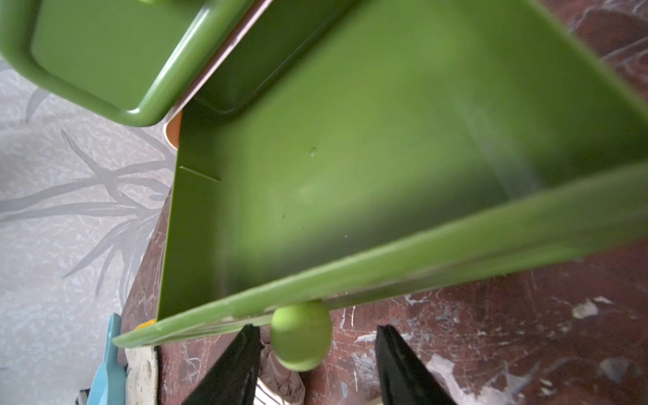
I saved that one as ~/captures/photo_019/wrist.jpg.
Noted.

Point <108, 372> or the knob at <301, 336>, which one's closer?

The knob at <301, 336>

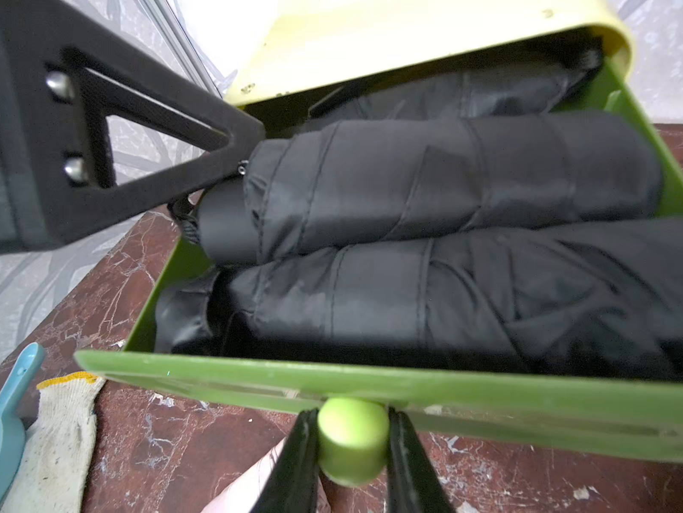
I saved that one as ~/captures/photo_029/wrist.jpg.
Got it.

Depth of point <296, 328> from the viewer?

9.5 cm

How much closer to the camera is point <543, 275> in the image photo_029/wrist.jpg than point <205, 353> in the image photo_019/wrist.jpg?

20.5 cm

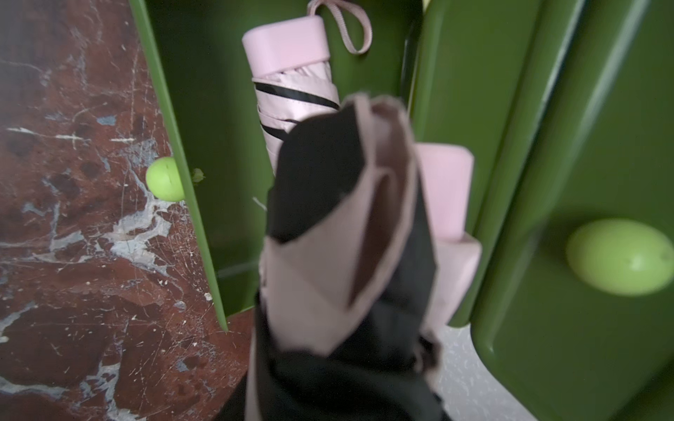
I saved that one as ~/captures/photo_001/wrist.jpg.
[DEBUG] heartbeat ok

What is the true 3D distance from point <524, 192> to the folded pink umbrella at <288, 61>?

14.2 cm

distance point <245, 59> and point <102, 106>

8.6 cm

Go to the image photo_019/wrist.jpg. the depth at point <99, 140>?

55.0 cm

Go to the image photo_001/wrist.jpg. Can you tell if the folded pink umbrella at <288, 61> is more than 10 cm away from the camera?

Yes

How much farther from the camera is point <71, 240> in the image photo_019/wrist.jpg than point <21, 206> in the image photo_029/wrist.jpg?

42.9 cm

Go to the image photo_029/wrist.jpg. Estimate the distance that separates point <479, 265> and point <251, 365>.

6.8 cm

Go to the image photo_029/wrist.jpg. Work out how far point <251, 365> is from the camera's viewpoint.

7.7 cm

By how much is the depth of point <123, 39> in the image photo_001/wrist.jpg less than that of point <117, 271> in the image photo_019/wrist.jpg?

43.1 cm

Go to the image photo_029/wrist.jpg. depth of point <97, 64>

9.0 cm

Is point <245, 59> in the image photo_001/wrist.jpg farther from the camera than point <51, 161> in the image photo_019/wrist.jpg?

No

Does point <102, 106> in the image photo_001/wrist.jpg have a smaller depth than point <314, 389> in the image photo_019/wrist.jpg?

Yes

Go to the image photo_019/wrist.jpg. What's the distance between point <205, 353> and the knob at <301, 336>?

27.2 cm

